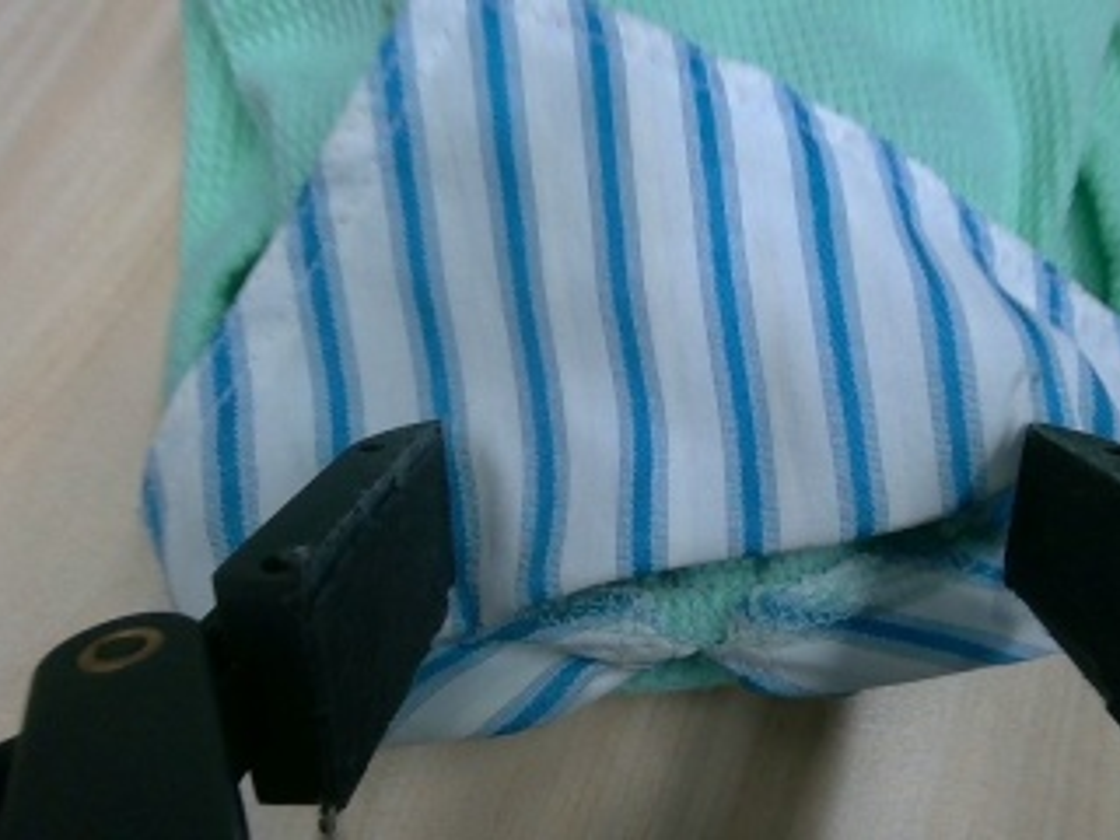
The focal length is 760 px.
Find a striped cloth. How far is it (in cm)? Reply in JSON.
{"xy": [610, 264], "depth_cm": 8.7}
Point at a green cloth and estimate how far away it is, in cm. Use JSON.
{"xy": [995, 82], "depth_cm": 10.7}
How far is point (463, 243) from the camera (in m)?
0.09
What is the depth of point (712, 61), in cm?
8.8
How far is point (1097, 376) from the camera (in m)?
0.09
